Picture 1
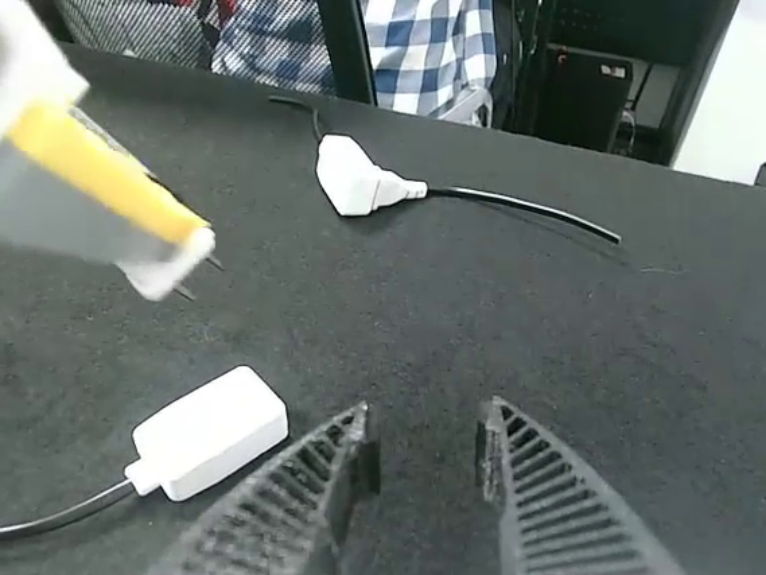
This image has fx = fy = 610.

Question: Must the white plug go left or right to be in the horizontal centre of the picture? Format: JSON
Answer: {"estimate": "right"}

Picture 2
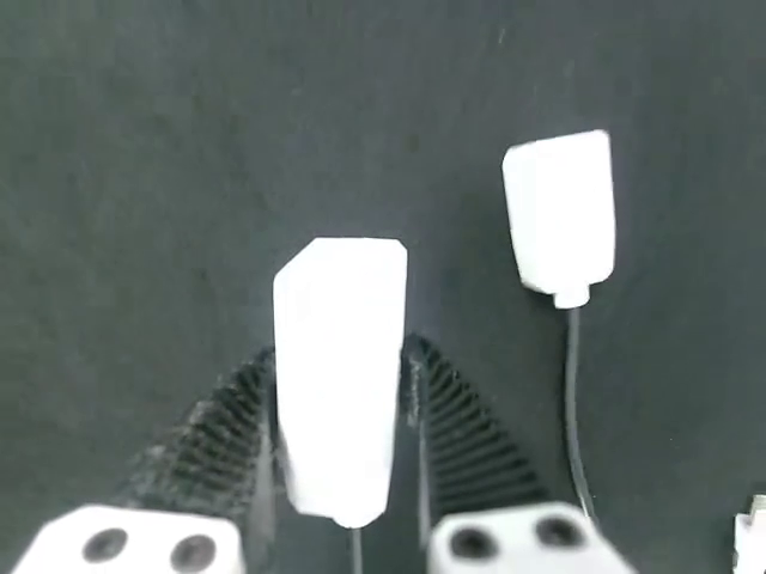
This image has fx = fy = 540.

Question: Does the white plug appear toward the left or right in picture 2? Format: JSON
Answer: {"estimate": "right"}

